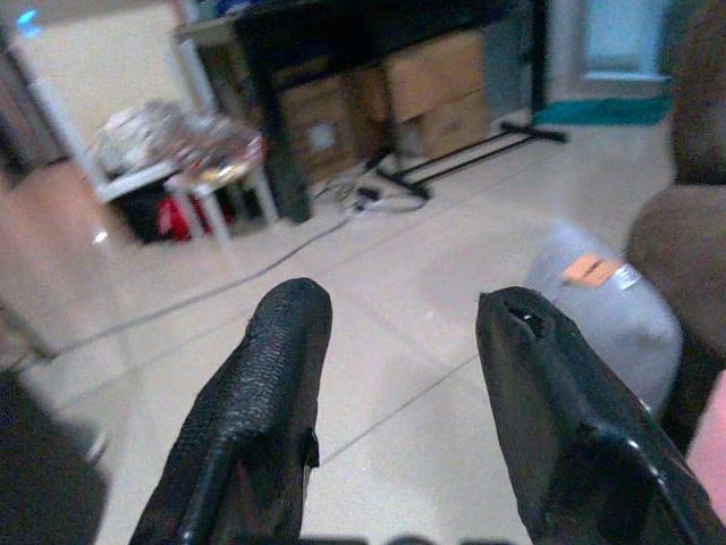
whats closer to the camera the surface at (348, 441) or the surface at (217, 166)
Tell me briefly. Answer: It's the surface at (348, 441).
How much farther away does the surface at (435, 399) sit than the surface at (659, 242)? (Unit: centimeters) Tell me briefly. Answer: I'd say 34.7 cm.
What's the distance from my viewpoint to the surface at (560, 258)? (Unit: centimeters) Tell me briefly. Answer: Roughly 57.5 cm from the viewpoint.
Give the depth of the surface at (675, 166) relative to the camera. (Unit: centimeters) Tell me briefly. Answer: Somewhere near 67.1 cm.
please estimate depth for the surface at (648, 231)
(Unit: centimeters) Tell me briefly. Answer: The depth is 60.5 cm.
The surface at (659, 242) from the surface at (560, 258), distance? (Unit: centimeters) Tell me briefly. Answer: ~12.3 cm
